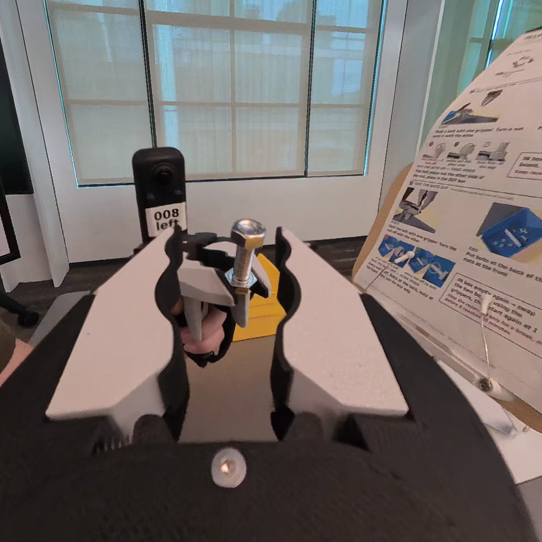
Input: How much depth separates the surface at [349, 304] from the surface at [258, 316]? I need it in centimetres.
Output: Around 50.4 centimeters
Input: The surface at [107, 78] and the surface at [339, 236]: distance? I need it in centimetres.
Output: Around 279.0 centimeters
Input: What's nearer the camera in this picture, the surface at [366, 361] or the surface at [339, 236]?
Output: The surface at [366, 361]
